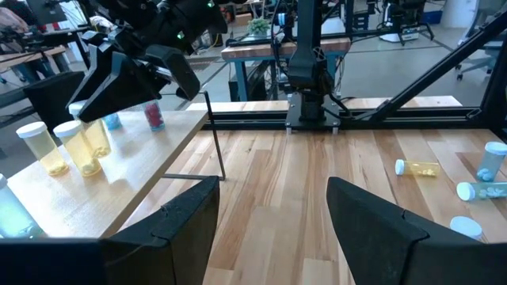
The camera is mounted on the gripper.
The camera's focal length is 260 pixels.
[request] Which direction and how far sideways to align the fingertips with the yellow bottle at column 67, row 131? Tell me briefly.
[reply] Estimate: 210 millimeters left.
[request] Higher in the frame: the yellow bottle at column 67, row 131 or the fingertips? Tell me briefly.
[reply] The yellow bottle at column 67, row 131 is higher in the frame.
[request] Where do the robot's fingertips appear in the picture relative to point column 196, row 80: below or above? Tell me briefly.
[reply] The robot's fingertips appear below point column 196, row 80 in the picture.
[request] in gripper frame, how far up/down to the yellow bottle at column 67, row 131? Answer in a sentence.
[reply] Move 23 millimeters down.
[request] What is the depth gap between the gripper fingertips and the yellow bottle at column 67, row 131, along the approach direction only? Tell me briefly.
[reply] Estimated 162 millimeters.
